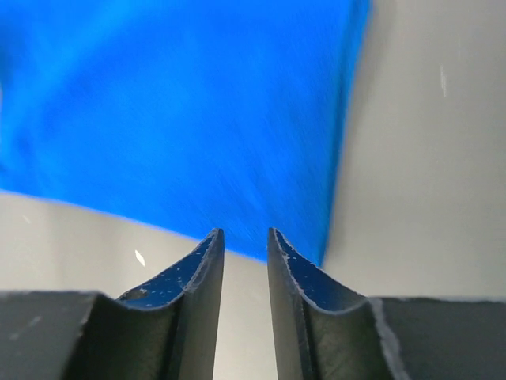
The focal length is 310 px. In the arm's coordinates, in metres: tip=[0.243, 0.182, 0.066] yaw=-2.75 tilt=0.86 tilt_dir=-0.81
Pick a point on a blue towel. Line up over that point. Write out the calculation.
Blue towel: at (185, 116)
Going straight down, the gripper lands at: (277, 217)
Gap right in the image ≈ -0.068 m
Gap up in the image ≈ 0.067 m
Image right, in the arm's axes = (cos(yaw), sin(yaw)) = (cos(-2.75), sin(-2.75)) = (-0.924, -0.382)
Image up, in the arm's axes = (-sin(yaw), cos(yaw)) = (0.382, -0.924)
Move = gap right · image right + gap up · image up = -0.068 · (-0.924, -0.382) + 0.067 · (0.382, -0.924) = (0.088, -0.036) m
Target = tip + move = (0.243, 0.182) + (0.088, -0.036) = (0.331, 0.146) m
Distance to move = √(0.088² + (-0.036)²) = 0.095 m
Lined up before the move (within 0.02 m)? 0.095 ≥ 0.02, so no
